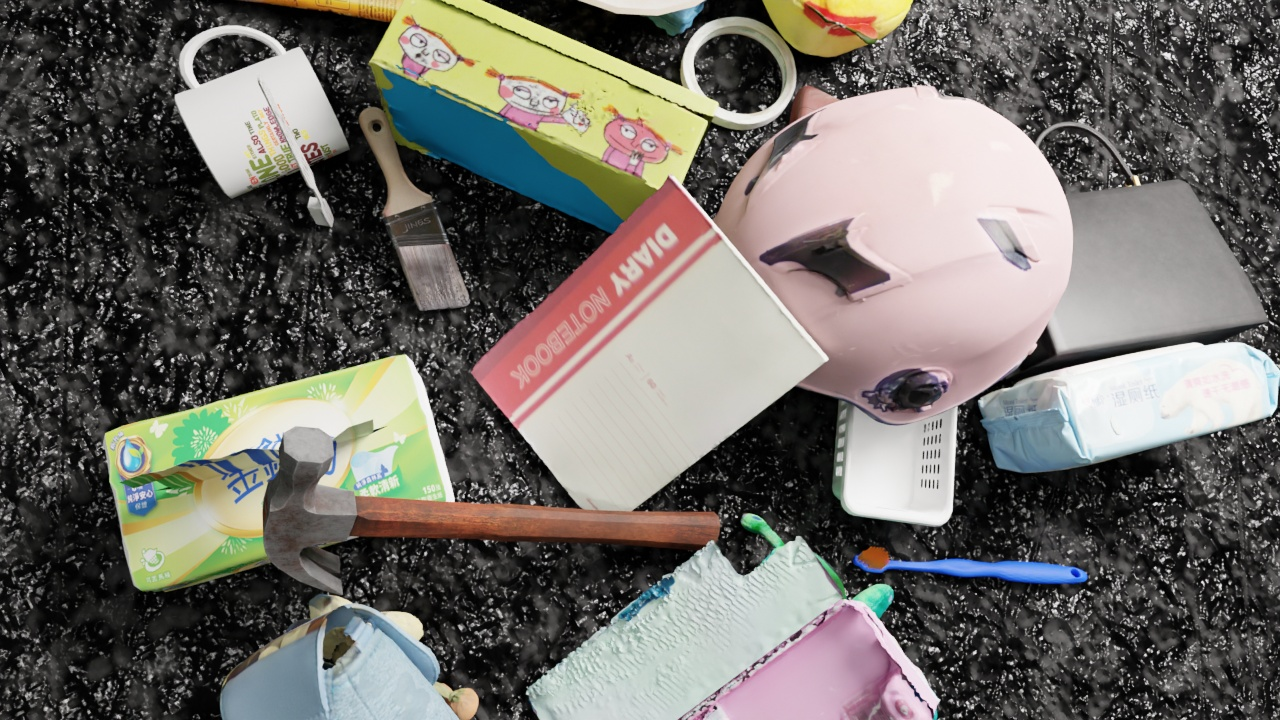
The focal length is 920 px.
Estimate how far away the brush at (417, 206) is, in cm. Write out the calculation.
Opposite edges: (370, 107), (445, 309)
True size across the line of sight ≈ 15.3 cm
Size in the image = √((445 - 370)² + (309 - 107)²) = 215 px
Distance from the camera = focal length × true size / size in the image = 920 × 15.3 / 215 = 65.5 cm
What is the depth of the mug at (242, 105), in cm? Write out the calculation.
Opposite edges: (213, 28), (282, 176)
True size across the line of sight ≈ 11.4 cm
Size in the image = √((282 - 213)² + (176 - 28)²) = 163 px
Distance from the camera = focal length × true size / size in the image = 920 × 11.4 / 163 = 64.3 cm
